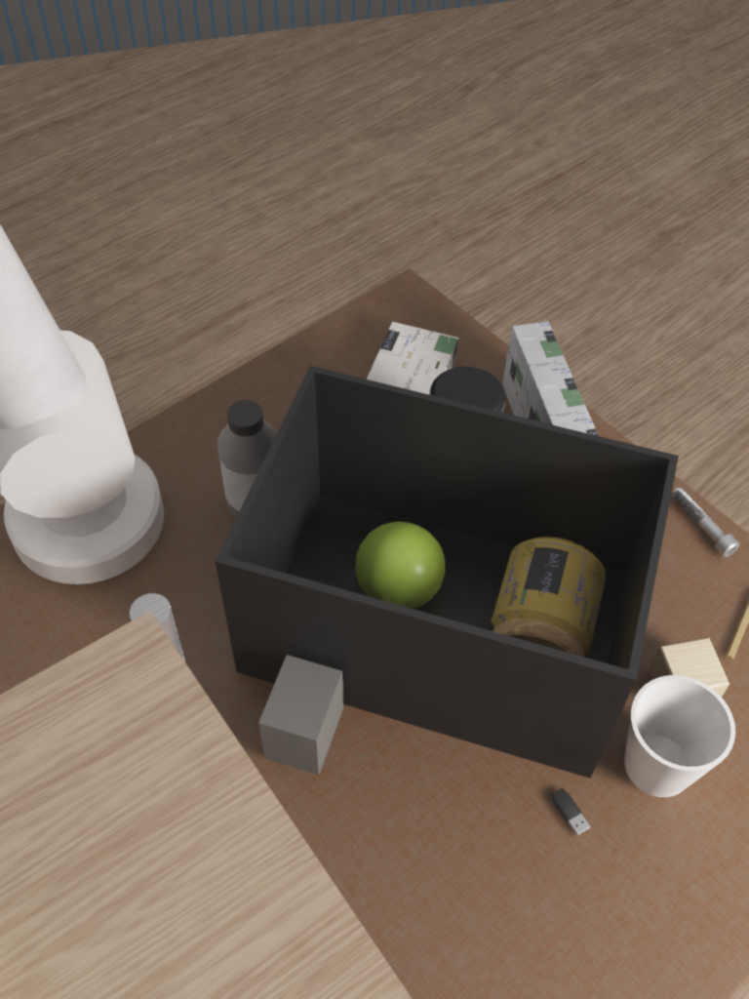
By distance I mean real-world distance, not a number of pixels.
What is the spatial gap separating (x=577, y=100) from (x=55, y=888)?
2830mm

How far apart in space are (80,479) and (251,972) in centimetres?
53.4

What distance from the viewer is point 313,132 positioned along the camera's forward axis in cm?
276.5

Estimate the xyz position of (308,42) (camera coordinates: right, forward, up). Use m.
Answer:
(-0.186, 3.015, 1.292)

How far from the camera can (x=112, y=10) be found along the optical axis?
288.3 cm

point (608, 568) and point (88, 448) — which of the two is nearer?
point (88, 448)

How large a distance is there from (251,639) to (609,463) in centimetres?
31.3

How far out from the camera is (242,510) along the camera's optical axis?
0.781 metres

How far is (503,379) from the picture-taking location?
3.543ft

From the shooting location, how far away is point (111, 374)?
2.250m

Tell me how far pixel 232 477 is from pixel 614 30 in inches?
104.40

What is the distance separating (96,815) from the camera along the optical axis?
413 mm

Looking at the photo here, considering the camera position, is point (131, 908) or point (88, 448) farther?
point (88, 448)

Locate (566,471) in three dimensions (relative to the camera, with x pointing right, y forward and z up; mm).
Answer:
(155, 863, 23)

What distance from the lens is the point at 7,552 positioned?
959mm

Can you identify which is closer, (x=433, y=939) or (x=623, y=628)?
(x=433, y=939)

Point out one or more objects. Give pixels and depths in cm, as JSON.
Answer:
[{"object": "box", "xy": [413, 357], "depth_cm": 107.3}, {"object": "block", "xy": [301, 714], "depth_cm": 79.8}]

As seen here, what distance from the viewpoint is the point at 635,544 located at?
91.0 centimetres
